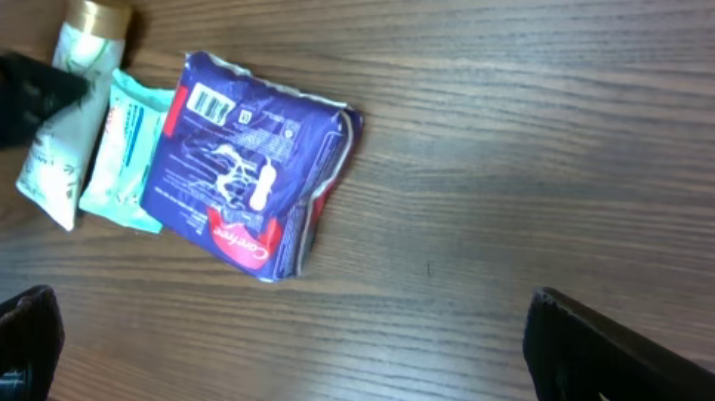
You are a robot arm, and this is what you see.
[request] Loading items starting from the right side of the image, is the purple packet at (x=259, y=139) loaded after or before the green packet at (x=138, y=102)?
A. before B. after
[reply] A
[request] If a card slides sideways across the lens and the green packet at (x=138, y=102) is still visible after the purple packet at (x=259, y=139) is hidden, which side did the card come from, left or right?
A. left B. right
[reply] B
